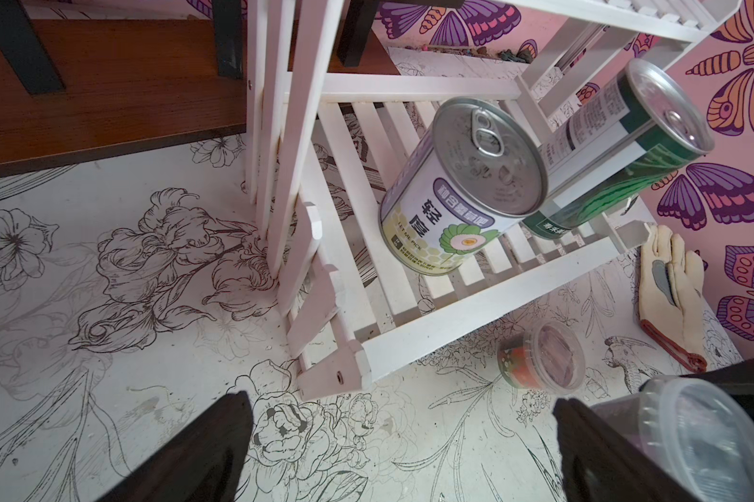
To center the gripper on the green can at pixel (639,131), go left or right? right
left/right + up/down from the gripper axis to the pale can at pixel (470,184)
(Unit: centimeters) right: 3.4 cm / up: 3.5 cm
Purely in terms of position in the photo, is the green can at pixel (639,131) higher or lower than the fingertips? higher
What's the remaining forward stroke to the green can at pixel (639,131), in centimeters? approximately 14.0 cm
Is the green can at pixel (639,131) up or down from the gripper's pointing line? up
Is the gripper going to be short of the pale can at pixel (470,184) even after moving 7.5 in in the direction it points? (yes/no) no
